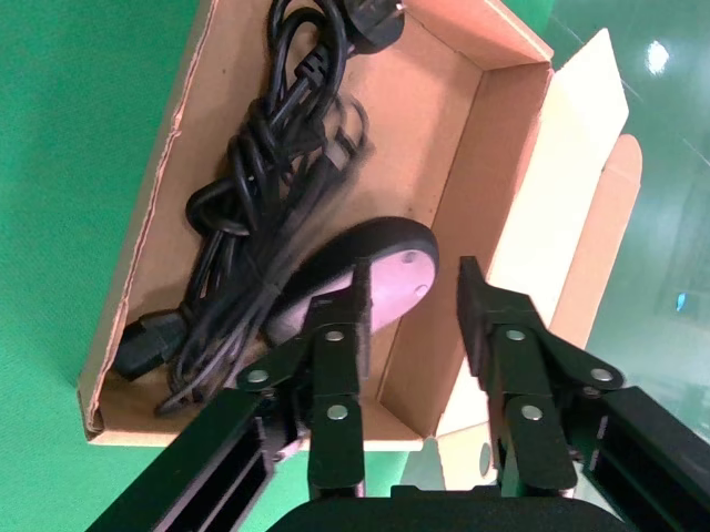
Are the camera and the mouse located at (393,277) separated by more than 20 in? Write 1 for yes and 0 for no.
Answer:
0
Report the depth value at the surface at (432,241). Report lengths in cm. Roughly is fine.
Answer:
From where the picture was taken, the surface at (432,241) is about 24 cm away.
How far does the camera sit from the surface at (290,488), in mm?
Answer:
Measured from the camera, the surface at (290,488) is 272 mm away.
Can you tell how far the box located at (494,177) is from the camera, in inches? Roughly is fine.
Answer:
The box located at (494,177) is at a depth of 10 in.
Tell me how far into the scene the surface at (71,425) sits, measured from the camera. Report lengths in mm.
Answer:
The distance from the camera to the surface at (71,425) is 206 mm.
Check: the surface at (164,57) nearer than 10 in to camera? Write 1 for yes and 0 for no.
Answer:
1
